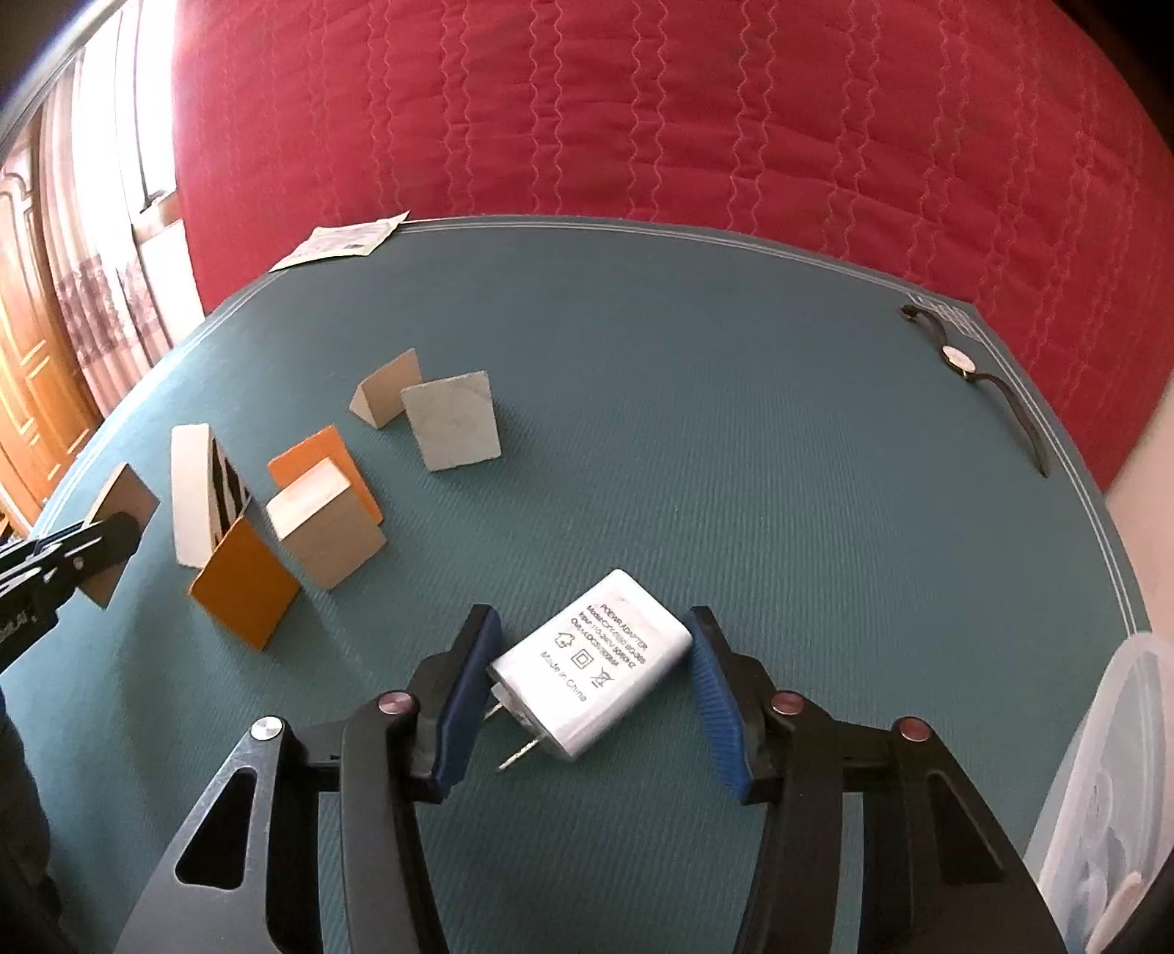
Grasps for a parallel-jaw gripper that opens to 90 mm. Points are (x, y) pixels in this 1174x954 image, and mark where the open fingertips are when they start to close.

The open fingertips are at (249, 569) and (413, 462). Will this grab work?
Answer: No

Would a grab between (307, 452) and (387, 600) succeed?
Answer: Yes

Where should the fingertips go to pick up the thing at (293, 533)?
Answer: [[248, 520], [442, 506]]

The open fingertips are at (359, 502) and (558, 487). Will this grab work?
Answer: No

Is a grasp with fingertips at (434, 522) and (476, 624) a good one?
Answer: No

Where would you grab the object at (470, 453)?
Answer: [[371, 458], [554, 440]]

